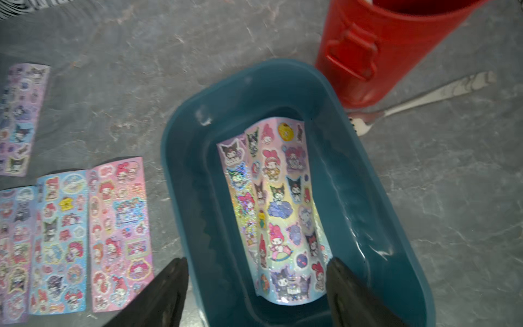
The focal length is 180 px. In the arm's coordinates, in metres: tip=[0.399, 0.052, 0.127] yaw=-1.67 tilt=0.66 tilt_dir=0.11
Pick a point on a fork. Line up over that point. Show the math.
Fork: pixel (427, 100)
Going straight down, the gripper lands at: (271, 235)
Offset right in the picture ≈ 0.172 m
Offset up in the picture ≈ 0.136 m
Picture right, in the arm's axes = (cos(yaw), sin(yaw)) = (cos(-1.67), sin(-1.67)) = (-0.099, -0.995)
Picture up, in the arm's axes = (-sin(yaw), cos(yaw)) = (0.995, -0.099)
Move = offset right · picture right + offset up · picture up = 0.172 · (-0.099, -0.995) + 0.136 · (0.995, -0.099) = (0.118, -0.185) m
Goal = tip + move = (0.399, 0.052) + (0.118, -0.185) = (0.517, -0.133) m
Distance to move = √(0.118² + (-0.185)²) = 0.219 m
Lined up before moving (within 0.02 m)? 0.219 ≥ 0.02, so no
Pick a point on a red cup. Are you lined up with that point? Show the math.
Red cup: pixel (368, 56)
Going straight down, the gripper lands at: (271, 235)
Offset right in the picture ≈ 0.077 m
Offset up in the picture ≈ 0.128 m
Picture right, in the arm's axes = (cos(yaw), sin(yaw)) = (cos(-1.67), sin(-1.67)) = (-0.099, -0.995)
Picture up, in the arm's axes = (-sin(yaw), cos(yaw)) = (0.995, -0.099)
Move = offset right · picture right + offset up · picture up = 0.077 · (-0.099, -0.995) + 0.128 · (0.995, -0.099) = (0.120, -0.089) m
Goal = tip + move = (0.399, 0.052) + (0.120, -0.089) = (0.519, -0.037) m
Distance to move = √(0.120² + (-0.089)²) = 0.149 m
Lined up (within 0.02 m)? 0.149 ≥ 0.02, so no
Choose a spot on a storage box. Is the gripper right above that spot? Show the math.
Storage box: pixel (184, 158)
Going straight down, the gripper lands at: (271, 235)
Offset right in the picture ≈ -0.091 m
Offset up in the picture ≈ 0.072 m
Picture right, in the arm's axes = (cos(yaw), sin(yaw)) = (cos(-1.67), sin(-1.67)) = (-0.099, -0.995)
Picture up, in the arm's axes = (-sin(yaw), cos(yaw)) = (0.995, -0.099)
Move = offset right · picture right + offset up · picture up = -0.091 · (-0.099, -0.995) + 0.072 · (0.995, -0.099) = (0.081, 0.083) m
Goal = tip + move = (0.399, 0.052) + (0.081, 0.083) = (0.480, 0.135) m
Distance to move = √(0.081² + 0.083²) = 0.116 m
Lined up (within 0.02 m)? 0.116 ≥ 0.02, so no
